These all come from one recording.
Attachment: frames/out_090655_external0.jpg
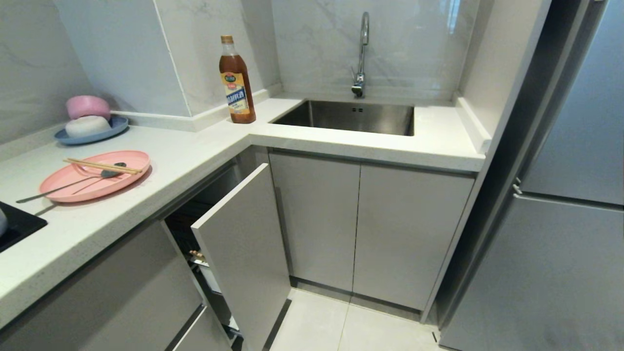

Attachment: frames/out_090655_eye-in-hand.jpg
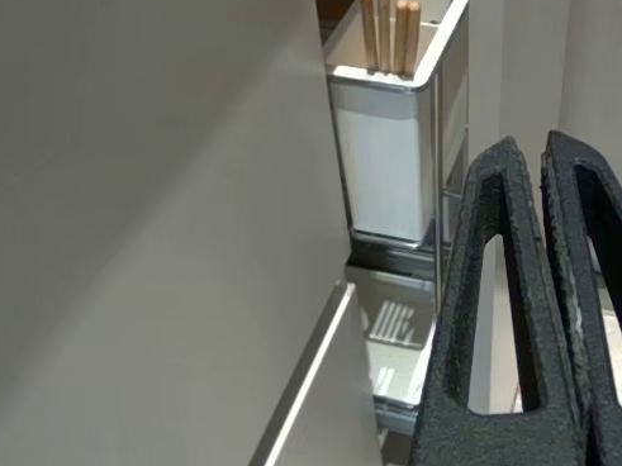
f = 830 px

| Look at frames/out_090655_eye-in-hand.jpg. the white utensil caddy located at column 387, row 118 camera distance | 544 millimetres |
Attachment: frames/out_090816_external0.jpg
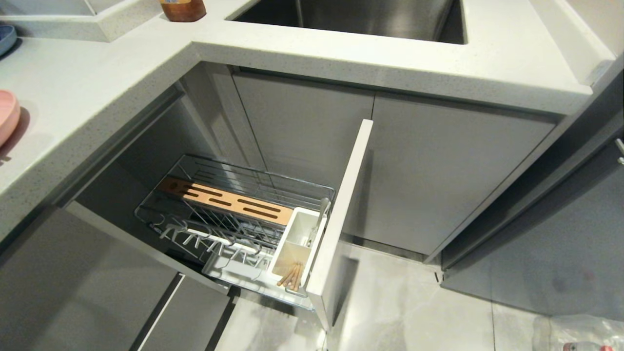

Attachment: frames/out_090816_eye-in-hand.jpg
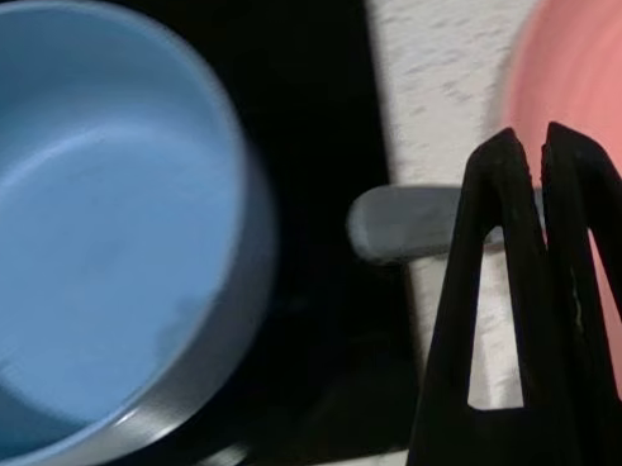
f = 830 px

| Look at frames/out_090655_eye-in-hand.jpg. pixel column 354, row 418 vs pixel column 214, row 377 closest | Pixel column 214, row 377 |
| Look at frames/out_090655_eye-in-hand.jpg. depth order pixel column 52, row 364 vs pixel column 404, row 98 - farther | Pixel column 404, row 98 |
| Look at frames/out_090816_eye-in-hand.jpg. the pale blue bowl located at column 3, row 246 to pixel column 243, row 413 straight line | 89 millimetres |
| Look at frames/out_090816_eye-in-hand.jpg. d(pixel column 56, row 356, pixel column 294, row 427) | 72 millimetres |
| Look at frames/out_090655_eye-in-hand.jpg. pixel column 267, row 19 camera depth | 396 millimetres |
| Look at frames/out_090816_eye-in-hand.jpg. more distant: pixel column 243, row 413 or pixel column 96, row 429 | Pixel column 243, row 413 |
